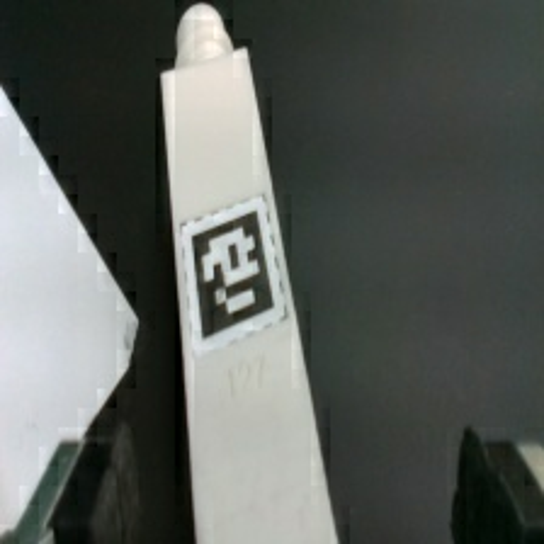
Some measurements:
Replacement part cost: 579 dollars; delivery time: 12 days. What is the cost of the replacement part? The replacement part costs 579 dollars.
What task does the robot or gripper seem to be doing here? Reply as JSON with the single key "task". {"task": "reaching for a white furniture-like leg, possibly to pick it up for assembly"}
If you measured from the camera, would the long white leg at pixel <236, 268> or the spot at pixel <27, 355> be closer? the long white leg at pixel <236, 268>
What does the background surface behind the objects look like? It is a plain, dark grey or black surface.
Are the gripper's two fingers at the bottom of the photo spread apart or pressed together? Spread apart
